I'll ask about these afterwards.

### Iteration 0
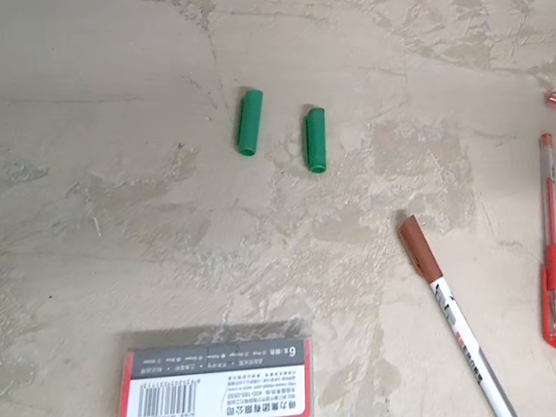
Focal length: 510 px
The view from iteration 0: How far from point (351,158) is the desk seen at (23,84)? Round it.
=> 20 centimeters.

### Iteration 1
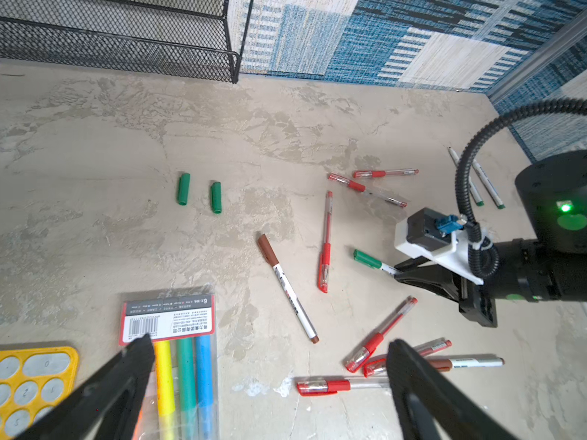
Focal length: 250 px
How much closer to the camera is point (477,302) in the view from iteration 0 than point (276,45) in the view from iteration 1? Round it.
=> 13 centimeters.
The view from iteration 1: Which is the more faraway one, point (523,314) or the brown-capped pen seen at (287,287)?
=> Point (523,314).
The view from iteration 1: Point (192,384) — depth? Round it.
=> 24 centimeters.
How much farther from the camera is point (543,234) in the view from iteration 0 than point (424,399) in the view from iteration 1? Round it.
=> 25 centimeters.
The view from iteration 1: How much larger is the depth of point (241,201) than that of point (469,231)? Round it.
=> 8 centimeters.
